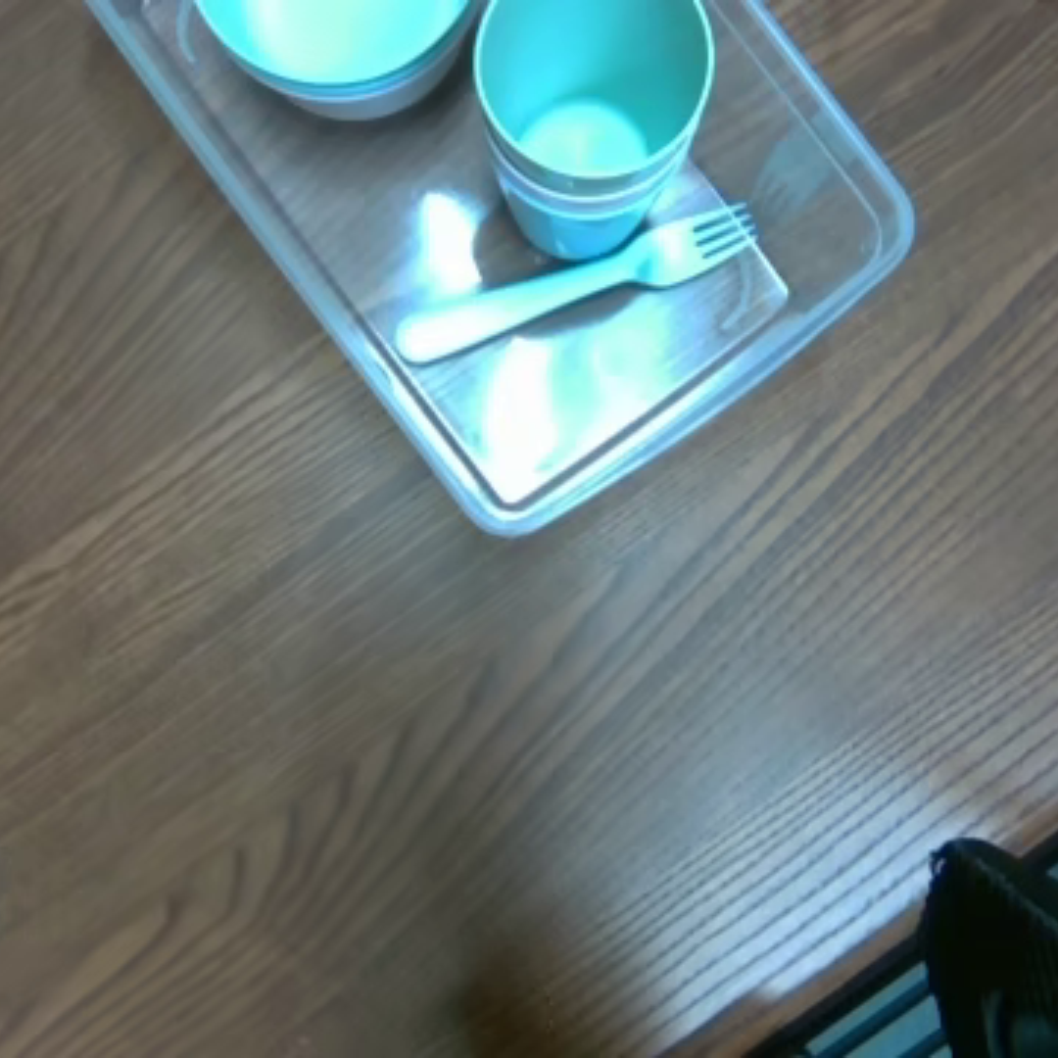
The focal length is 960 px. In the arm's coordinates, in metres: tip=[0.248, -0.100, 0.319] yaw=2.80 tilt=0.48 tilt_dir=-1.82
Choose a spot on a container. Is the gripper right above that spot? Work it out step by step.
Container: at (533, 415)
Going straight down, the gripper lands at: (491, 626)
Offset right in the image ≈ 0.018 m
Offset up in the image ≈ 0.093 m
Image right, in the arm's axes = (cos(yaw), sin(yaw)) = (cos(2.80), sin(2.80)) = (-0.942, 0.335)
Image up, in the arm's axes = (-sin(yaw), cos(yaw)) = (-0.335, -0.942)
Move = offset right × image right + offset up × image up = 0.018 × (-0.942, 0.335) + 0.093 × (-0.335, -0.942) = (-0.048, -0.082) m
Goal = tip + move = (0.248, -0.100) + (-0.048, -0.082) = (0.200, -0.182) m
Distance to move = √((-0.048)² + (-0.082)²) = 0.095 m
Lined up (within 0.02 m)? 0.095 ≥ 0.02, so no
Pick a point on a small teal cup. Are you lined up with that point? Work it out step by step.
Small teal cup: at (592, 69)
Going straight down, the gripper lands at: (491, 626)
Offset right in the image ≈ 0.036 m
Offset up in the image ≈ 0.215 m
Image right, in the arm's axes = (cos(yaw), sin(yaw)) = (cos(2.80), sin(2.80)) = (-0.942, 0.335)
Image up, in the arm's axes = (-sin(yaw), cos(yaw)) = (-0.335, -0.942)
Move = offset right × image right + offset up × image up = 0.036 × (-0.942, 0.335) + 0.215 × (-0.335, -0.942) = (-0.106, -0.190) m
Goal = tip + move = (0.248, -0.100) + (-0.106, -0.190) = (0.142, -0.290) m
Distance to move = √((-0.106)² + (-0.190)²) = 0.218 m
Lined up (within 0.02 m)? 0.218 ≥ 0.02, so no
